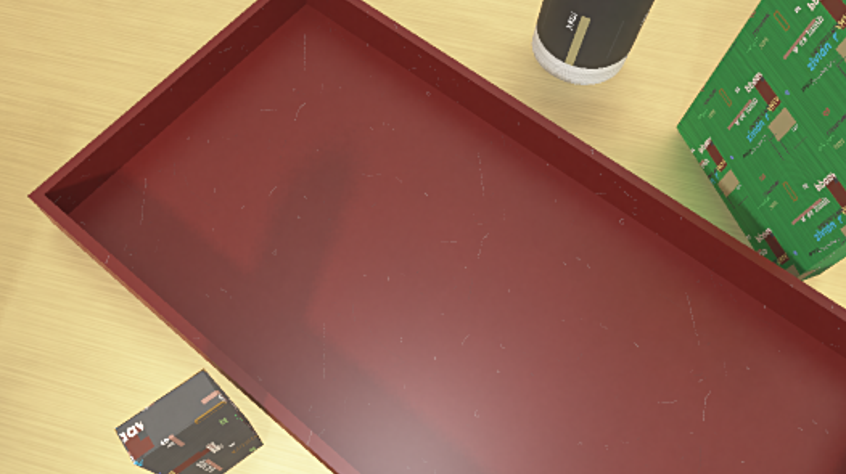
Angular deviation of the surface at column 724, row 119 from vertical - 0 degrees
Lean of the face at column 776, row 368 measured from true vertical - 90 degrees
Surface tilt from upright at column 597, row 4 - 0 degrees
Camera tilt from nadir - 25 degrees
